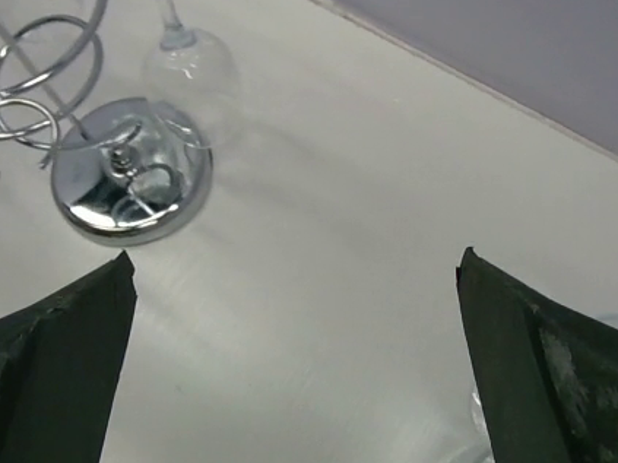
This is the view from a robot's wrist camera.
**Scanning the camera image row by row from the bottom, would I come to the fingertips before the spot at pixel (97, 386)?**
No.

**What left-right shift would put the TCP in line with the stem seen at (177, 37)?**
Estimate: 9.2 centimetres to the left.

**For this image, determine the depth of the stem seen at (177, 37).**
It's 40.4 centimetres away.

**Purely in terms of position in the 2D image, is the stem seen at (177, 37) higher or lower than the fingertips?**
In the 2D image, the stem seen at (177, 37) appears higher than the fingertips.

